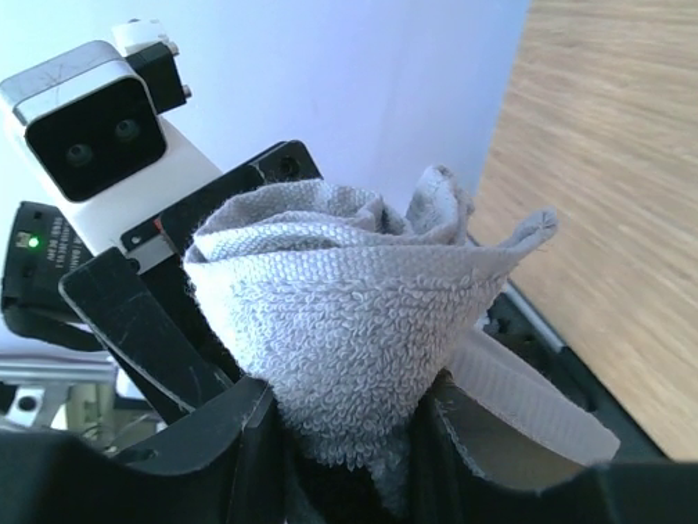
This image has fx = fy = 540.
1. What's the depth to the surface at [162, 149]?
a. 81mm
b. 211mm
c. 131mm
b.
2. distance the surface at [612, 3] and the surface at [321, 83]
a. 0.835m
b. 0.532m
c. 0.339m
c.
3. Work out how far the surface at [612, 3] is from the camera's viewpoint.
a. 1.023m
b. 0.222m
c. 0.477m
c.
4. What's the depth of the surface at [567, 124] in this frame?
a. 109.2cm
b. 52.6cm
b.
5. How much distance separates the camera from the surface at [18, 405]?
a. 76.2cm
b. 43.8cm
a.
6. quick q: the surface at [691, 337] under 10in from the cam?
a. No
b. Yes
a.
